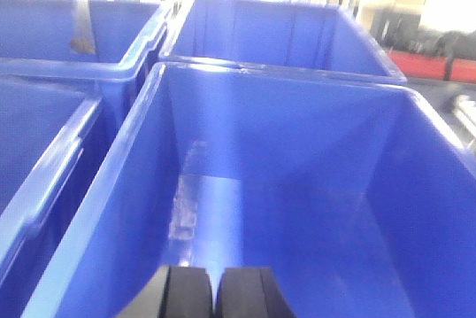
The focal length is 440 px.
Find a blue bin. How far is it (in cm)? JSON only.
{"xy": [313, 39], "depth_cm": 97.6}
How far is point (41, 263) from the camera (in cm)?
34.0
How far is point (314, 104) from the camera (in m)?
0.590
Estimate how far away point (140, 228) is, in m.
0.455
